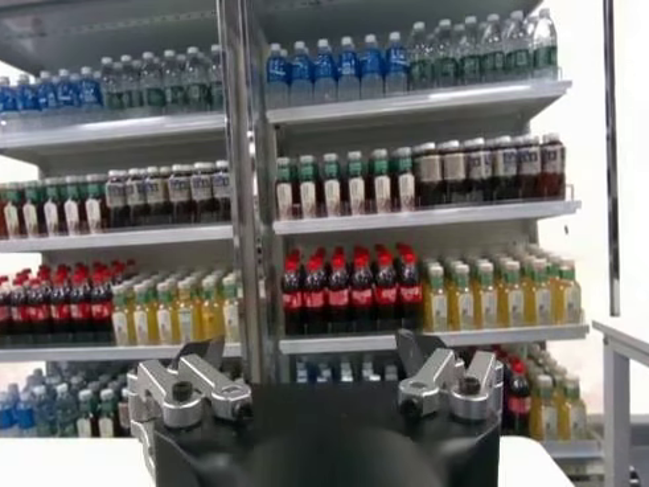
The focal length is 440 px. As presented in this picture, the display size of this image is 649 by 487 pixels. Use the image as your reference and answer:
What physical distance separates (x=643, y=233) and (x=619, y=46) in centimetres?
72.7

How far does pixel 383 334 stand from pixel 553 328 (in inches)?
18.54

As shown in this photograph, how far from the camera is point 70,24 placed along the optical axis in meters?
1.38

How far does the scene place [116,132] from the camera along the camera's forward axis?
1333mm

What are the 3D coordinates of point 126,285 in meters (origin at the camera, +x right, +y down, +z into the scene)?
(-0.636, 0.133, 1.366)

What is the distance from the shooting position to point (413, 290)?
1.30 meters

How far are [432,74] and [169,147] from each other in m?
0.96

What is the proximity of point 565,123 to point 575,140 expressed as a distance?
7.7 centimetres

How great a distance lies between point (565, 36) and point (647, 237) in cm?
84.4

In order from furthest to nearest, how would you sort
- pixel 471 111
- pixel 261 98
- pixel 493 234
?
1. pixel 493 234
2. pixel 471 111
3. pixel 261 98

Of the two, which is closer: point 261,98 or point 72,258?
point 261,98

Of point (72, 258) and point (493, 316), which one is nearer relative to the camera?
point (493, 316)

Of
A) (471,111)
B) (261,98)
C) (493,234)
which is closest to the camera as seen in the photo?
(261,98)

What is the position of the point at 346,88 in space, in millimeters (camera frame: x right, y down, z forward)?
(66, -472, 1345)

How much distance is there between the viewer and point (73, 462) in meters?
0.56

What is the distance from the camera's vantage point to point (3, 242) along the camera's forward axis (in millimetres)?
1346

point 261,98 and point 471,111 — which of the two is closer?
point 261,98

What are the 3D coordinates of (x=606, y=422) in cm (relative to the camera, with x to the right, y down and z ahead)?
(68.0, 43.4, 108.7)

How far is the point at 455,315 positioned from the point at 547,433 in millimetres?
413

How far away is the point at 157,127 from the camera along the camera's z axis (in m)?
1.32

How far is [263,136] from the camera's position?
127.1 centimetres

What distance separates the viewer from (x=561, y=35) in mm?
1694

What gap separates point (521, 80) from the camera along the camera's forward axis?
1.32 m
